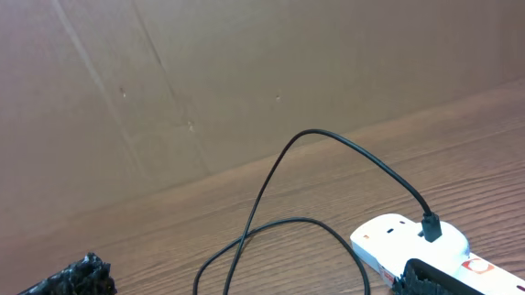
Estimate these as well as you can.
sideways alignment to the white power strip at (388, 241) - right 4.9 inches
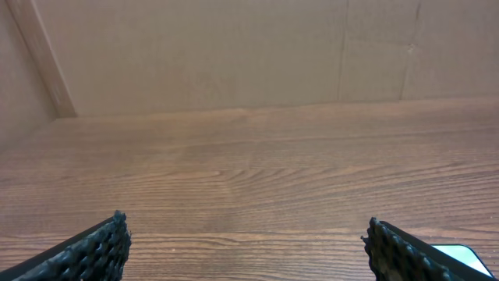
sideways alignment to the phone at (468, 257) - right 6.4 inches
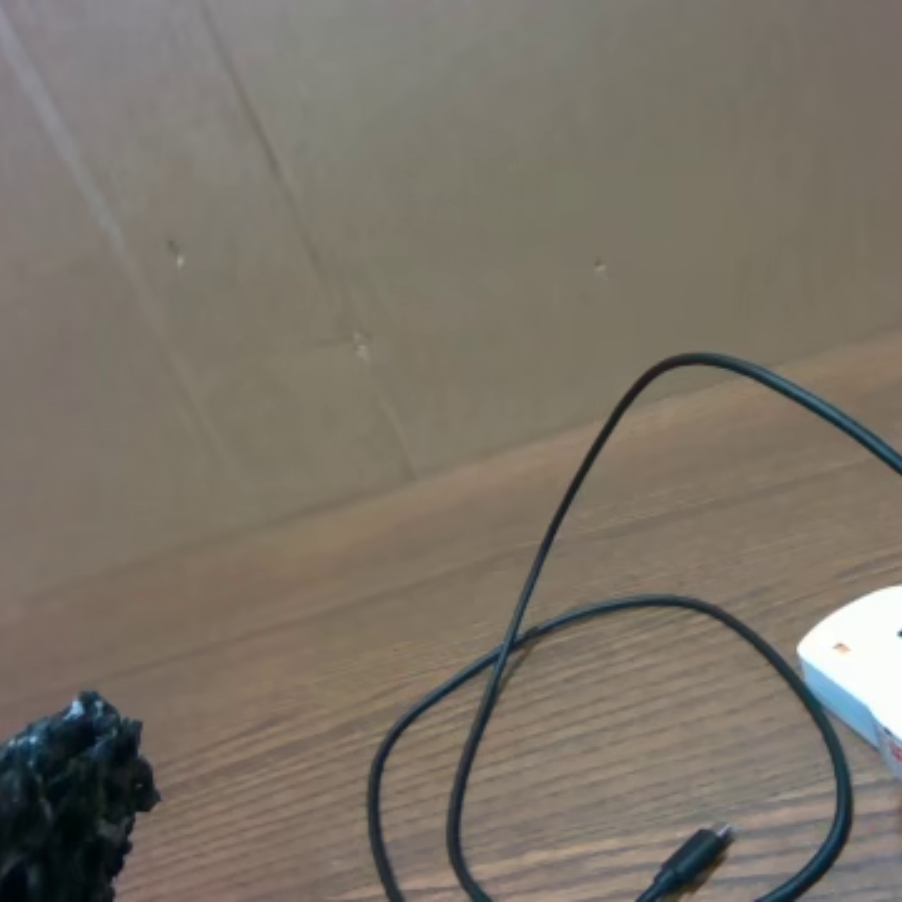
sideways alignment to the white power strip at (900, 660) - right 4.9 inches
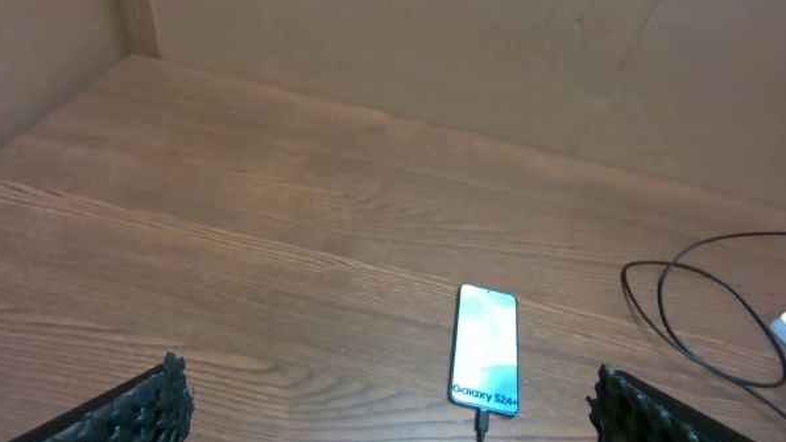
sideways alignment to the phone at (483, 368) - right 3.8 inches
